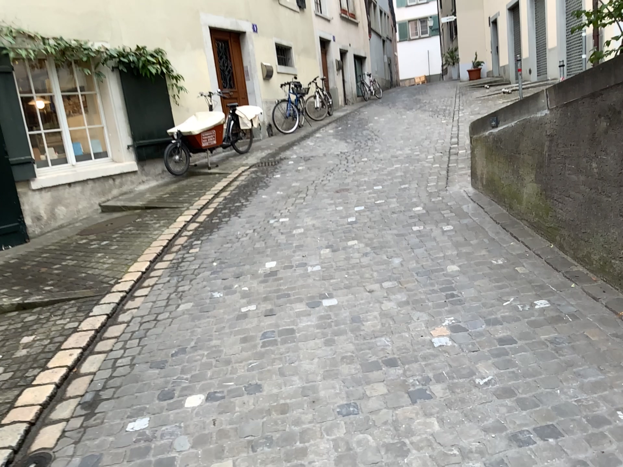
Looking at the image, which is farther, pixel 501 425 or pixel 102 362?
pixel 102 362

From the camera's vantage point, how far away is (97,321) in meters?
3.60

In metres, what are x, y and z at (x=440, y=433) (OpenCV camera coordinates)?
(0.54, 0.80, 2.08)

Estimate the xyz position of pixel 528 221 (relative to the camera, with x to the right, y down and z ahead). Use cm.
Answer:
(165, -9, 385)

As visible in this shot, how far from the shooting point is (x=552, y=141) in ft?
11.4

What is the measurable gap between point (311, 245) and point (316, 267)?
0.48 metres

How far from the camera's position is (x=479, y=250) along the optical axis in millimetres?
3725

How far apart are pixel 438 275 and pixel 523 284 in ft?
1.78

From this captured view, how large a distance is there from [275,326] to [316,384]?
0.71 metres

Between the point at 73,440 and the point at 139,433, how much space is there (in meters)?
0.32

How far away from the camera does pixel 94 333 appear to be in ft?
11.3

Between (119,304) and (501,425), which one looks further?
(119,304)

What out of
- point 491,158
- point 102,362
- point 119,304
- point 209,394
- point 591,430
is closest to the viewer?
point 591,430

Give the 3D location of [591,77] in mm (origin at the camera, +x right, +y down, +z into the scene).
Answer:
(1679, -918, 3057)

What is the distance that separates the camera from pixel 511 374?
2.36 meters

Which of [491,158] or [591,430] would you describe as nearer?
[591,430]

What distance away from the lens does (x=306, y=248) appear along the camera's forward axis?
436 cm

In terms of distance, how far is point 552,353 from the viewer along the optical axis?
8.09ft

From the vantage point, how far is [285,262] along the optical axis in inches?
163

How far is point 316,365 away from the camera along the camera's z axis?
270 cm

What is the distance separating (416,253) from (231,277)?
1.43 metres

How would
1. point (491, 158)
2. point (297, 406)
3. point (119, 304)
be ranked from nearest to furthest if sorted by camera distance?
point (297, 406) → point (119, 304) → point (491, 158)

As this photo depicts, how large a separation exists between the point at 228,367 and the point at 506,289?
169cm
